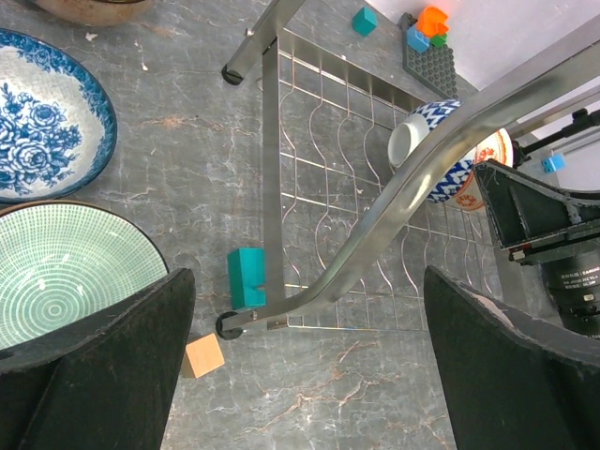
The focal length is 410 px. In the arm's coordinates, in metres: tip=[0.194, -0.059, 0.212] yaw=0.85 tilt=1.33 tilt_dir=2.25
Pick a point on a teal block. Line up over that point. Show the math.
Teal block: at (247, 258)
Going straight down, the gripper lands at: (149, 338)
Gap right in the image ≈ 0.065 m
Gap up in the image ≈ 0.069 m
Image right, in the arm's axes = (cos(yaw), sin(yaw)) = (cos(0.85), sin(0.85)) = (0.660, 0.751)
Image up, in the arm's axes = (-sin(yaw), cos(yaw)) = (-0.751, 0.660)
Move = gap right × image right + gap up × image up = 0.065 × (0.660, 0.751) + 0.069 × (-0.751, 0.660) = (-0.009, 0.094) m
Target = tip + move = (0.194, -0.059) + (-0.009, 0.094) = (0.185, 0.035) m
Distance to move = √((-0.009)² + 0.094²) = 0.094 m
Already lined up (within 0.02 m)? 0.094 ≥ 0.02, so no
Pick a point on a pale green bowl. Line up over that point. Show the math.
Pale green bowl: at (53, 258)
Going straight down, the gripper lands at: (149, 338)
Gap right in the image ≈ -0.074 m
Gap up in the image ≈ 0.040 m
Image right, in the arm's axes = (cos(yaw), sin(yaw)) = (cos(0.85), sin(0.85)) = (0.660, 0.751)
Image up, in the arm's axes = (-sin(yaw), cos(yaw)) = (-0.751, 0.660)
Move = gap right × image right + gap up × image up = -0.074 × (0.660, 0.751) + 0.040 × (-0.751, 0.660) = (-0.079, -0.029) m
Target = tip + move = (0.194, -0.059) + (-0.079, -0.029) = (0.115, -0.088) m
Distance to move = √((-0.079)² + (-0.029)²) = 0.084 m
Already lined up (within 0.02 m)? 0.084 ≥ 0.02, so no
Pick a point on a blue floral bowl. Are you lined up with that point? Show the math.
Blue floral bowl: at (12, 116)
Going straight down, the gripper lands at: (149, 338)
Gap right in the image ≈ -0.120 m
Gap up in the image ≈ 0.142 m
Image right, in the arm's axes = (cos(yaw), sin(yaw)) = (cos(0.85), sin(0.85)) = (0.660, 0.751)
Image up, in the arm's axes = (-sin(yaw), cos(yaw)) = (-0.751, 0.660)
Move = gap right × image right + gap up × image up = -0.120 × (0.660, 0.751) + 0.142 × (-0.751, 0.660) = (-0.186, 0.004) m
Target = tip + move = (0.194, -0.059) + (-0.186, 0.004) = (0.008, -0.055) m
Distance to move = √((-0.186)² + 0.004²) = 0.186 m
Lined up (within 0.02 m)? 0.186 ≥ 0.02, so no
